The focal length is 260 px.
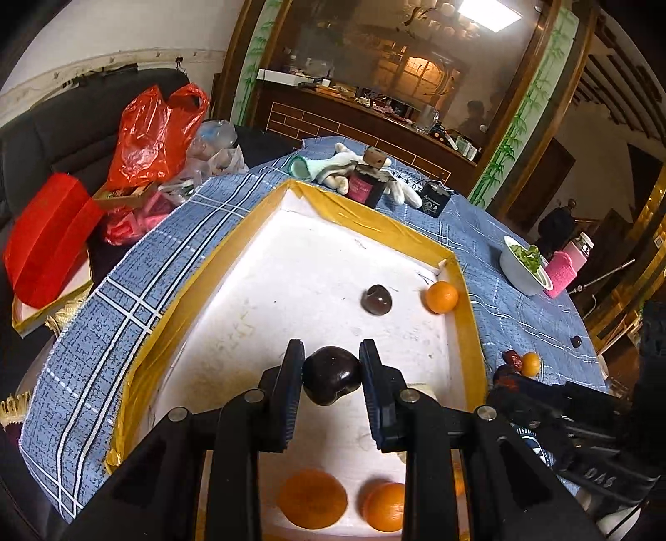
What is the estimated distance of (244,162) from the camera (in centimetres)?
83.9

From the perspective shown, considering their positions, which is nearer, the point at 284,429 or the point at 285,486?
the point at 284,429

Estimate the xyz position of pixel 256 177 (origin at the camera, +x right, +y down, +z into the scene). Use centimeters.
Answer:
(-10.1, -13.7, 31.5)

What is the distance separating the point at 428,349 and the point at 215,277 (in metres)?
0.20

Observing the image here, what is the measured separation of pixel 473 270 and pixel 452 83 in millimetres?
1223

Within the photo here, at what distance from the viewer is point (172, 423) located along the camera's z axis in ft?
0.20

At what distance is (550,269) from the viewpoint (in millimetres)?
465

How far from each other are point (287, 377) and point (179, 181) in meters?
0.75

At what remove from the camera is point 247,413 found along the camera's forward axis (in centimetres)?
7.0

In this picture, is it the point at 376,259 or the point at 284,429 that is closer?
the point at 284,429

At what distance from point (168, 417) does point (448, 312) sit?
0.28m

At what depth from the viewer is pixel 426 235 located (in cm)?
40.7

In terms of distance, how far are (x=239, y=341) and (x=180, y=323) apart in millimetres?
48

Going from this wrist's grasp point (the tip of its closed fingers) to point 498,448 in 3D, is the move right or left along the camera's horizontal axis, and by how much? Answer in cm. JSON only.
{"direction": "right", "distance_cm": 4.6}

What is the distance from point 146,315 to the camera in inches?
5.75

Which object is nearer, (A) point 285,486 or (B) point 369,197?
(A) point 285,486

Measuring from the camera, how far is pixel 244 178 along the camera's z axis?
1.004 feet

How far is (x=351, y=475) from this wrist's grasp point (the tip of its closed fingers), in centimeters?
9.4

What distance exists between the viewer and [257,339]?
180 millimetres

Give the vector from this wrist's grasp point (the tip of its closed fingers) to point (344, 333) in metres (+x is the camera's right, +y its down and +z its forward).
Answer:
(0.011, 0.011, 0.081)

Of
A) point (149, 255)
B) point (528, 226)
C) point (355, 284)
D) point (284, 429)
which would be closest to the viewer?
point (284, 429)

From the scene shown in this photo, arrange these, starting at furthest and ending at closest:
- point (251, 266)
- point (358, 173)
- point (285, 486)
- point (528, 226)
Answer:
point (528, 226)
point (358, 173)
point (251, 266)
point (285, 486)

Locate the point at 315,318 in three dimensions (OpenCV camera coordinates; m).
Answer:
(-0.014, 0.032, 0.212)

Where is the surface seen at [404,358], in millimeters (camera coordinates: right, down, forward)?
(65, 70, 215)

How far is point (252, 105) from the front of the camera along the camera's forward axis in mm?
1109

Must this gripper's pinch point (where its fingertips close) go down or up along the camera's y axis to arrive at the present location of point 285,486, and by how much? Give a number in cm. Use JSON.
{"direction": "down", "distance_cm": 7.2}

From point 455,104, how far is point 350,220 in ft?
4.17
